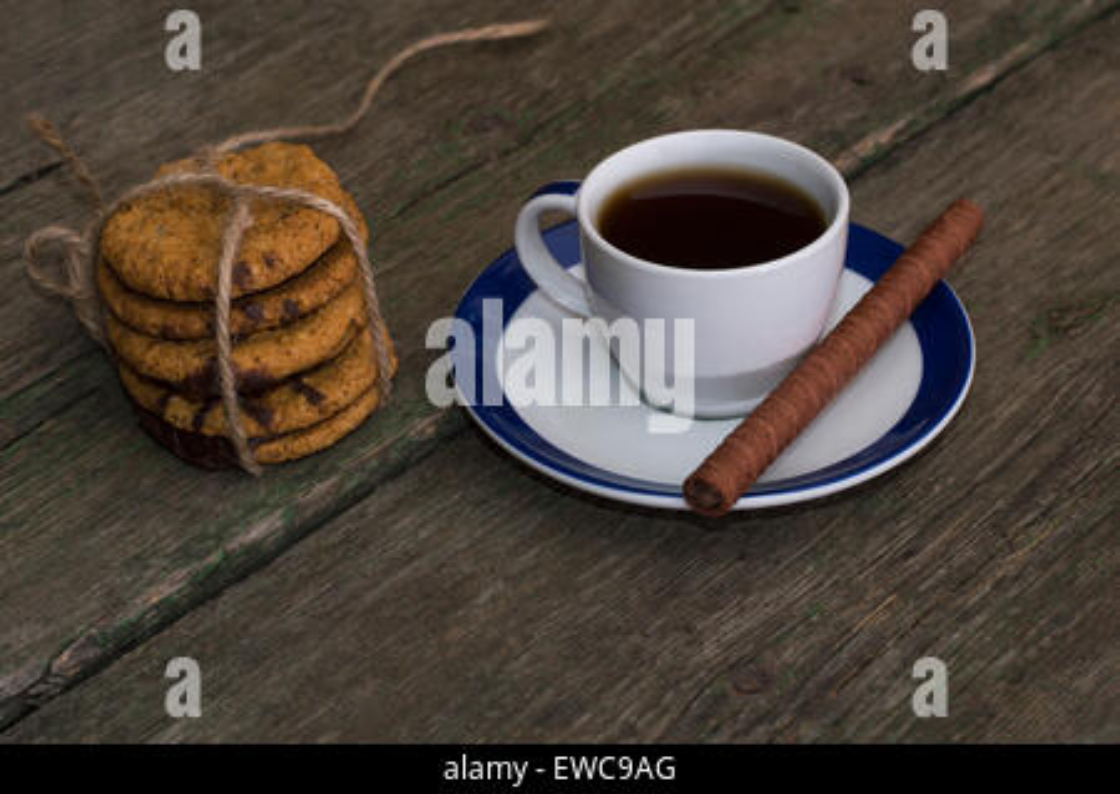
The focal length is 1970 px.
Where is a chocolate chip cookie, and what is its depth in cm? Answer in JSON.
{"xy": [272, 401], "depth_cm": 56.3}
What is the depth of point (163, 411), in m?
0.565
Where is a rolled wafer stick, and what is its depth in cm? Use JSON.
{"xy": [832, 364], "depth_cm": 55.5}
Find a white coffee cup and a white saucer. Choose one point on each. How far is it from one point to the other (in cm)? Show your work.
White coffee cup: at (708, 297), depth ≈ 53.9 cm
White saucer: at (668, 459), depth ≈ 55.9 cm
Difference across the image ≈ 4.6 cm
Depth difference = 55.9 - 53.9 = 2.0 cm
Straight-line distance = √(difference across the image² + depth difference²) = √(4.6² + 2.0²) = 5.0 cm
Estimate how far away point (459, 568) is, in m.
0.547
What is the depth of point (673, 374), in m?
0.564
